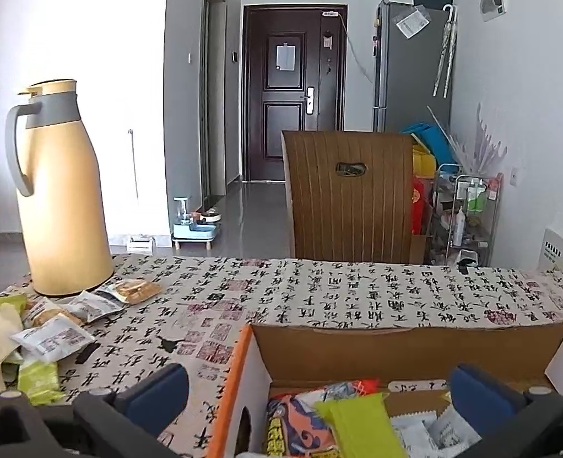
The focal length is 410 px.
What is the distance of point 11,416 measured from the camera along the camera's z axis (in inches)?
2.88

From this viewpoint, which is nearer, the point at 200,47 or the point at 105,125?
the point at 105,125

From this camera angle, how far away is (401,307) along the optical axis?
51.8 cm

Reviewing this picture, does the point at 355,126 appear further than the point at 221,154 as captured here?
Yes

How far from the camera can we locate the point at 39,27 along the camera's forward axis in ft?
7.937

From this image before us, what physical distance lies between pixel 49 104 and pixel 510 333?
2.055 feet

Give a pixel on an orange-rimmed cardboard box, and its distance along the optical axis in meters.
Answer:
[439, 346], 0.343 meters

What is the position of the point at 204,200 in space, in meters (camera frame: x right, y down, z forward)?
(-0.711, -0.267, 3.740)

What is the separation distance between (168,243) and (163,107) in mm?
931

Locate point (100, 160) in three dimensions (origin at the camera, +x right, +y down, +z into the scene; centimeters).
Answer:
(-127.9, -49.7, 269.0)

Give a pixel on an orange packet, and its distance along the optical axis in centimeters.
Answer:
(296, 428), 27.9 centimeters

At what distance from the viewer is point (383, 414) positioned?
9.64 inches

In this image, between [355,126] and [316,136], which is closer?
[316,136]

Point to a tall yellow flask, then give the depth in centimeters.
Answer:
(61, 188), 51.6 centimeters

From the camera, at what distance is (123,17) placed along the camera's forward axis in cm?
237.6

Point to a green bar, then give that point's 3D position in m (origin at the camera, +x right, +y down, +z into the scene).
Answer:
(369, 441), at (0.052, 0.130, 0.225)

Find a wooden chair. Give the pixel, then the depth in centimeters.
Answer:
[349,197], 116.2 centimeters

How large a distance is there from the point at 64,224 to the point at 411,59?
279.0cm

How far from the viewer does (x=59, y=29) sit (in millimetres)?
2418

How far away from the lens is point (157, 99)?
2.542 m

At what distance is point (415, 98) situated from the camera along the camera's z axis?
280.5 cm

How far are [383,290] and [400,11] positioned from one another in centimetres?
272.6
